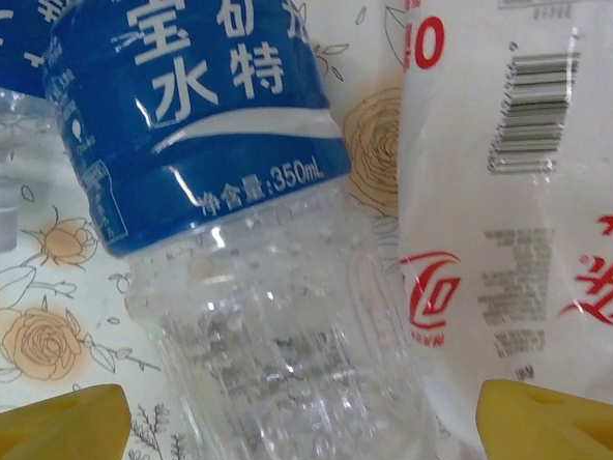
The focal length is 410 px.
**In terms of horizontal position, is the blue label at (212, 135) to the right of the gripper?**
No.

**Which vertical direction in the frame moves the gripper away from the blue label at (212, 135)?**
Down.

**To line up with the white-labelled bottle at (513, 207), should the gripper sidestep left or right?**
Right.

**do the fingertips overshoot the white-labelled bottle at (513, 207) when the gripper goes 2 cm forward?**
No.

**What is the depth of the white-labelled bottle at (513, 207) relative to the blue label at (212, 135), as seen from the camera: farther or closer?**
Farther.

**As seen in this image, should the gripper go up or down to move toward the white-labelled bottle at (513, 207)?**
Up.

